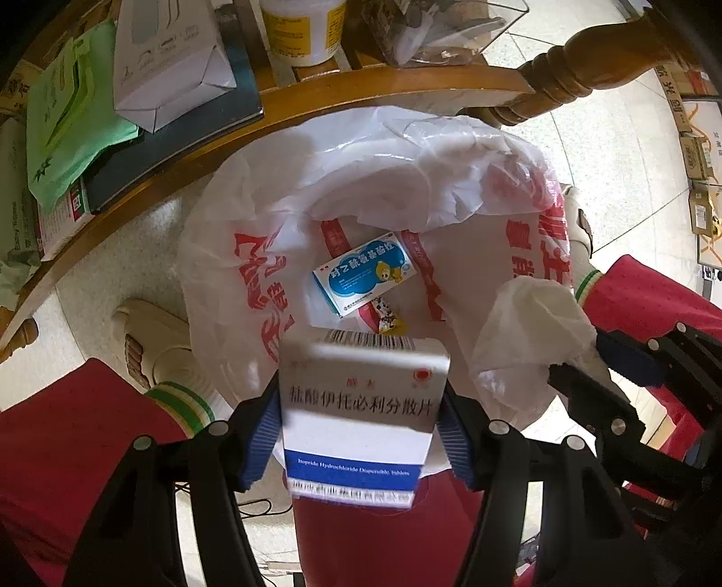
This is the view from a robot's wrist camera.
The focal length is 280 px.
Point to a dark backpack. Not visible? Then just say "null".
null
What is the depth value of the spot at pixel (171, 295)? Reply in plain English.
Roughly 31.9 centimeters from the viewpoint.
Does the photo show a little printed wrapper? Answer yes or no.
Yes
distance from camera to the small blue-and-white medicine carton at (365, 273)? Reply in plain English. Not visible? Then just say "null".
30.5 centimeters.
Is the spot at pixel (488, 365) nearer to the camera than the spot at pixel (539, 192), or the other way round? Reply in plain English.
Looks like the spot at pixel (488, 365).
